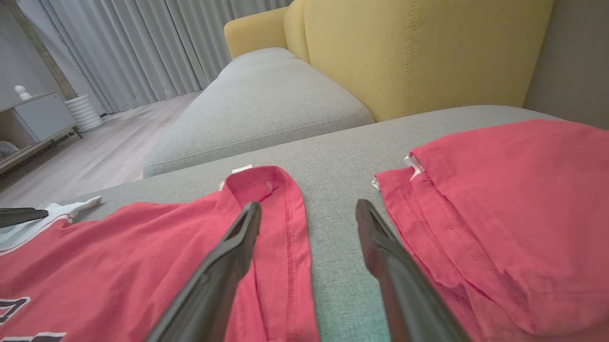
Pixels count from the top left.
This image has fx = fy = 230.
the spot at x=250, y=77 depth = 950 millimetres
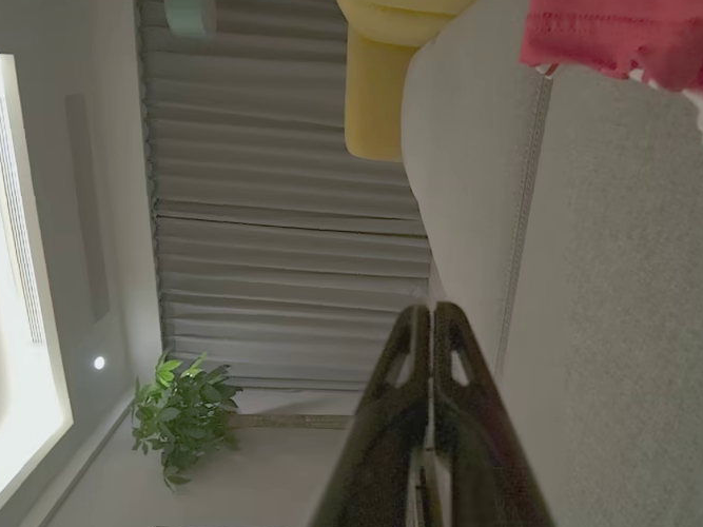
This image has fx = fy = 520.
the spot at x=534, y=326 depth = 336 millimetres
